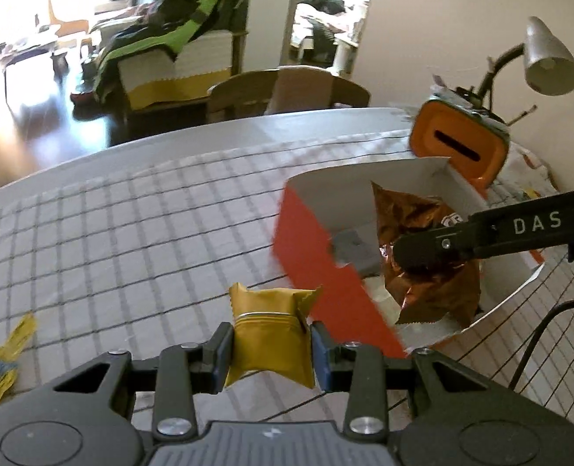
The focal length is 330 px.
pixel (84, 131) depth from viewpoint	189 cm
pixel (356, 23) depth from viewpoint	284 cm
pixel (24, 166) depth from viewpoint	159 cm
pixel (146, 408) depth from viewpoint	25 cm
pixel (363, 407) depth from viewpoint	6 cm
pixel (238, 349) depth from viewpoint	13 cm
